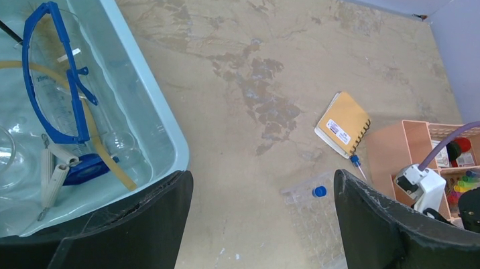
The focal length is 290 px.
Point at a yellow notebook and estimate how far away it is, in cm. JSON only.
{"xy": [340, 128], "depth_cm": 50.4}
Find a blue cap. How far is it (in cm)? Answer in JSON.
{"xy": [319, 192], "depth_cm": 45.1}
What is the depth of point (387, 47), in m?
0.664
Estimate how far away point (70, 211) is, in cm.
30.0
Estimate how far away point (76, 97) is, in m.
0.290
